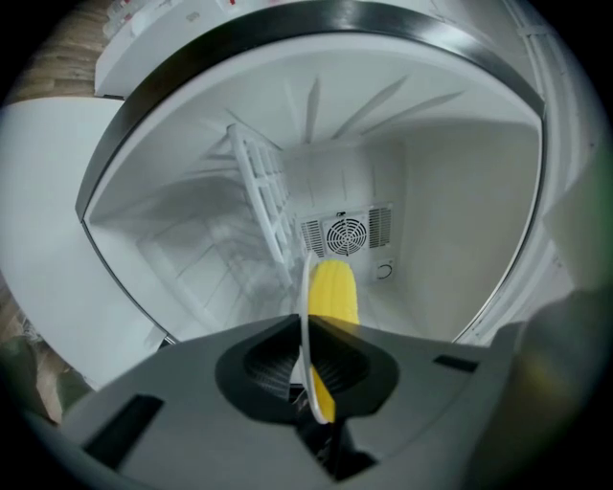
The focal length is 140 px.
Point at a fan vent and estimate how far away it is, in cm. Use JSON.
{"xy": [346, 237], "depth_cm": 27.8}
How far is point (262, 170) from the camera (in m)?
0.103
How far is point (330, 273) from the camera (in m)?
0.151
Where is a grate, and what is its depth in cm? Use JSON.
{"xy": [311, 230], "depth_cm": 28.4}
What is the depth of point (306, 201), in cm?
25.6
